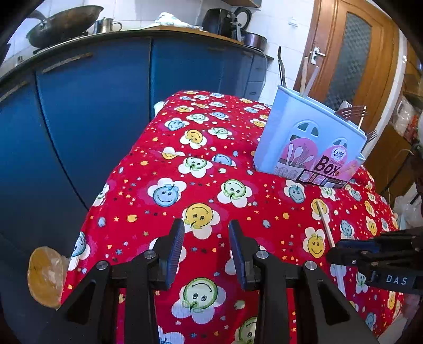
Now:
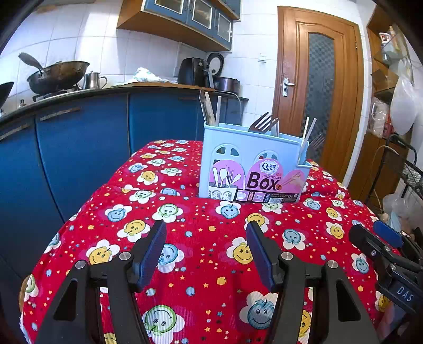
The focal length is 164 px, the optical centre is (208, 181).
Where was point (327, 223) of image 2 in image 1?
[366, 217]
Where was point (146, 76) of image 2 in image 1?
[172, 21]
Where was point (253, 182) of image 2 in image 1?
[320, 166]
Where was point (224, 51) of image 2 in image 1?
[252, 7]
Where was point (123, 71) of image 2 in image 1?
[139, 17]
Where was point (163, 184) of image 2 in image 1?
[213, 149]
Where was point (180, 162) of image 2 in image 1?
[226, 120]
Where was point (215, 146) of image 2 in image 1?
[298, 120]
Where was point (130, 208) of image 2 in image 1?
[183, 184]
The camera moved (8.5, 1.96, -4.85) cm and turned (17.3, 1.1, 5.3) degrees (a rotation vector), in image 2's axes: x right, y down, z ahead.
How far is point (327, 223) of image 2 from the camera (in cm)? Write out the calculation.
Same point in image 1: (366, 217)
Lens distortion: too large to triangulate
Depth ~ 20.5 cm
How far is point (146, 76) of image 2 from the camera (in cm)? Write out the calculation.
Same point in image 1: (172, 21)
Lens distortion: too large to triangulate
Depth ~ 61.4 cm
